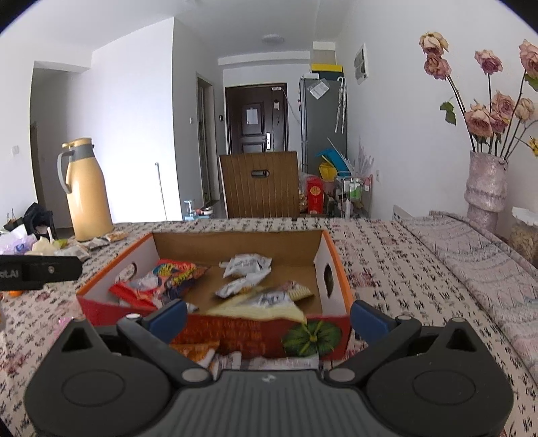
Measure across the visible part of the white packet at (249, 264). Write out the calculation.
True size ≈ 7.5 cm
Edges: (226, 266), (270, 263)
Size in the image = √((270 - 226)² + (266 - 263)²) = 44 px
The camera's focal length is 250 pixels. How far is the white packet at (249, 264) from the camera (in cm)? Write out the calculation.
Depth = focal length × true size / size in the image = 250 × 7.5 / 44 = 42.6 cm
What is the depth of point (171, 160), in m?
2.620
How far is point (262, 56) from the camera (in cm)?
358.2
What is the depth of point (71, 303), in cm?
33.4
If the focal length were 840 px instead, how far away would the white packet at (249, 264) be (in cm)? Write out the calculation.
Depth = focal length × true size / size in the image = 840 × 7.5 / 44 = 143.2 cm
